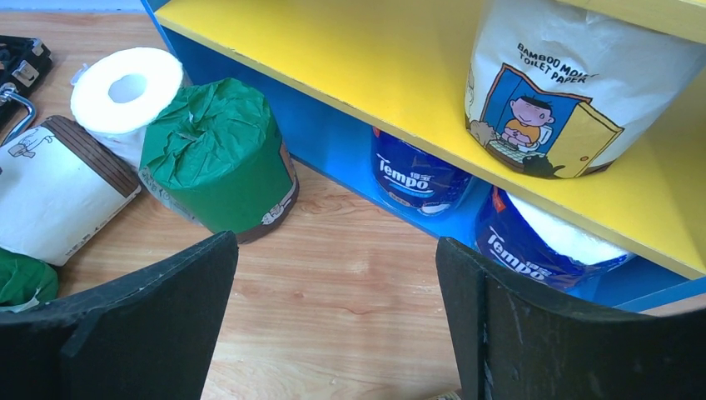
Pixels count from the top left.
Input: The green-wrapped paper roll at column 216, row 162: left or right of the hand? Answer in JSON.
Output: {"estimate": "left"}
